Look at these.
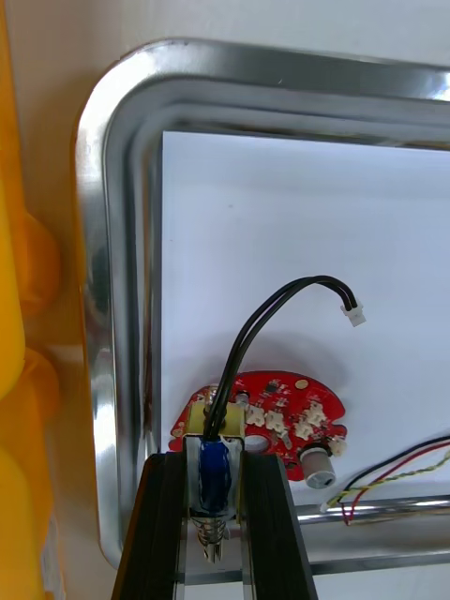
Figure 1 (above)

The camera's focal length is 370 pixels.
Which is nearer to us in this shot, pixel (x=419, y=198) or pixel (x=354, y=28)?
pixel (x=354, y=28)
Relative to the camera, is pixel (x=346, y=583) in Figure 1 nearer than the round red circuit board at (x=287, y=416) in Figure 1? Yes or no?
no
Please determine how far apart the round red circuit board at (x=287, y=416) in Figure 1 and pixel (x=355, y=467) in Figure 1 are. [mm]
roughly 75mm
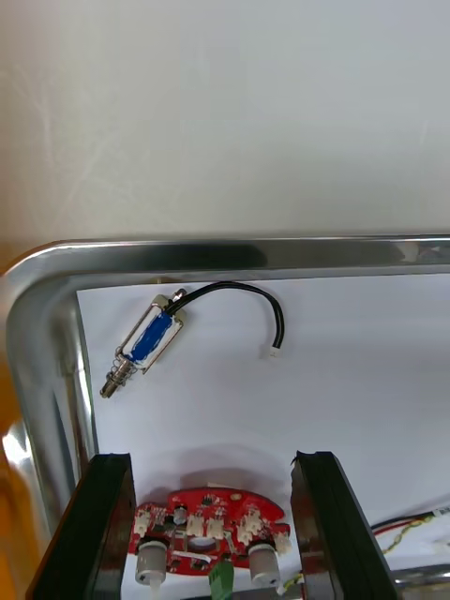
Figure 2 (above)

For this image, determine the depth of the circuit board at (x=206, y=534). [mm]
roughly 195mm
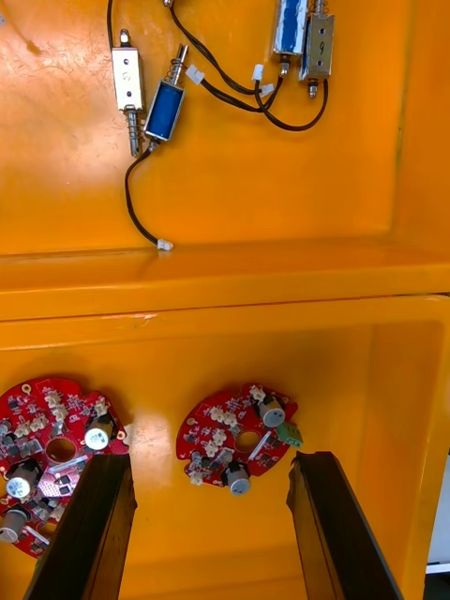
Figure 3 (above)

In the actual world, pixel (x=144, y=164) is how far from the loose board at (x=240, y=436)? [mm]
roughly 200mm
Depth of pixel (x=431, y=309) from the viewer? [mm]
roughly 192mm
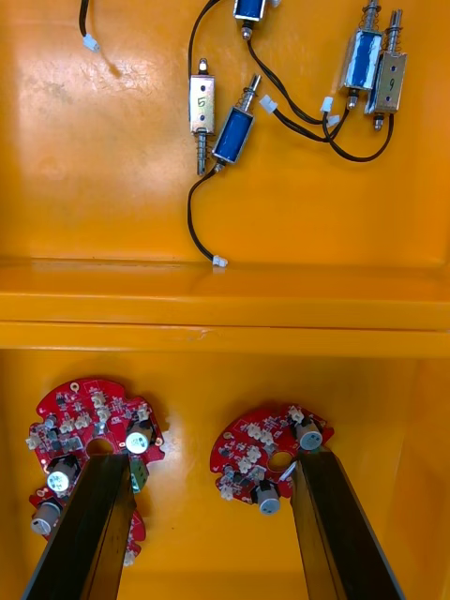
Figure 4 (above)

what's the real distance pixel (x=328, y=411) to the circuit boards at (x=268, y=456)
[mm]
roughly 55mm
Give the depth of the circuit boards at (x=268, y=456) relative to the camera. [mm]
roughly 267mm
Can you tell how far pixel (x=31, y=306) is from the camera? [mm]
roughly 181mm
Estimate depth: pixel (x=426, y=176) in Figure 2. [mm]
roughly 161mm
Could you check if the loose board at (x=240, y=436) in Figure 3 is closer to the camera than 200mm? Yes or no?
no
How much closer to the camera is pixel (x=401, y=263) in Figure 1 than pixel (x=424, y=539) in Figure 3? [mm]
62mm
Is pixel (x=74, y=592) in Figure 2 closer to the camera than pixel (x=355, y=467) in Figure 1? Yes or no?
yes
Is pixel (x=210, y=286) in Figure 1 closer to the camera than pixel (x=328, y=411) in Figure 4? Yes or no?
yes
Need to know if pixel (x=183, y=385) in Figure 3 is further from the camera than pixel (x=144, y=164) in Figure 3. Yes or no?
yes
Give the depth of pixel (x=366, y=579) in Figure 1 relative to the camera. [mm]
roughly 272mm
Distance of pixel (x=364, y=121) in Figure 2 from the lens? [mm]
roughly 150mm
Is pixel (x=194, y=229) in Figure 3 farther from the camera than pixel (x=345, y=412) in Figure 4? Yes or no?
no
